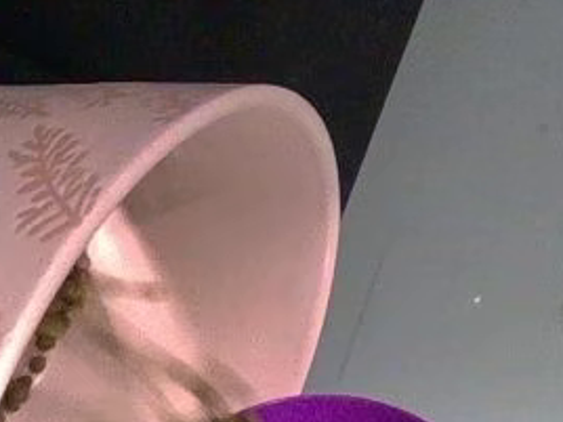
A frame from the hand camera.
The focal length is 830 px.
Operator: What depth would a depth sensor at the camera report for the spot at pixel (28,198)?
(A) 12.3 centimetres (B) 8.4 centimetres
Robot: (A)
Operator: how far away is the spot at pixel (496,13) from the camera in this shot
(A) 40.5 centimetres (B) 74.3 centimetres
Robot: (B)
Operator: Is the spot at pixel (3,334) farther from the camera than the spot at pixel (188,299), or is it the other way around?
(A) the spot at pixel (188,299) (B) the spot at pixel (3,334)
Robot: (A)
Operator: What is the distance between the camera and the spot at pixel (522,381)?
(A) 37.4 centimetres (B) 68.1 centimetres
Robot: (B)
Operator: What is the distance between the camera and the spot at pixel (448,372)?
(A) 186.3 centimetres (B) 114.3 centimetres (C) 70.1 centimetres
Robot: (C)
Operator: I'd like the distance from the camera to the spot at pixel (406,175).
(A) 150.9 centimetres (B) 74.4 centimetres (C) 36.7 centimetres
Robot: (B)
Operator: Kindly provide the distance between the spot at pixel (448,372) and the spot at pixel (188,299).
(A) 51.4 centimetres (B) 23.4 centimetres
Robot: (A)
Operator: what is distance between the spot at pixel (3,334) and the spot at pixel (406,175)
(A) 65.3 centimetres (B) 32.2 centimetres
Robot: (A)
